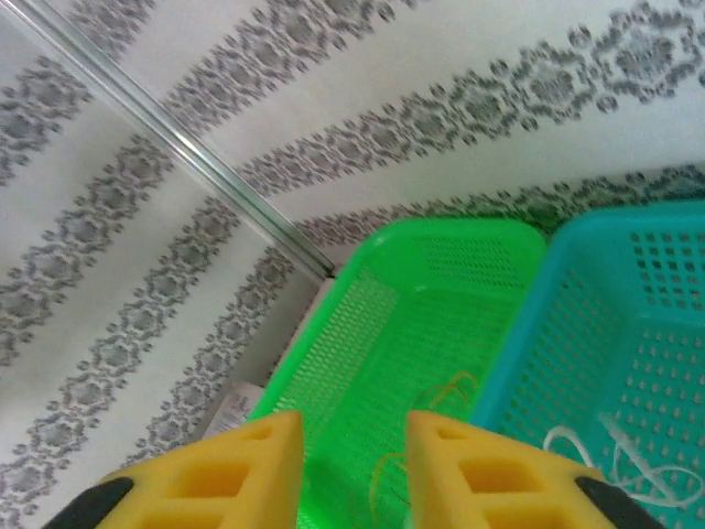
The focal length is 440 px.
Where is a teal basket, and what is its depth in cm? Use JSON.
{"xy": [606, 338], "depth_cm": 36.0}
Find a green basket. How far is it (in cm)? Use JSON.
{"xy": [420, 311], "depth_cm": 55.7}
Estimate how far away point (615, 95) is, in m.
0.303
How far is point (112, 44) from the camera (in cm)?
54.1
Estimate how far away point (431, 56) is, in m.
0.349
